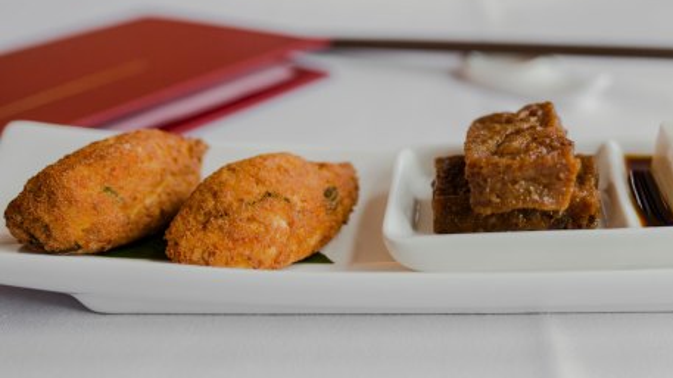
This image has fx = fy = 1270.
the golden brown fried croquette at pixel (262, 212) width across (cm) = 3.7
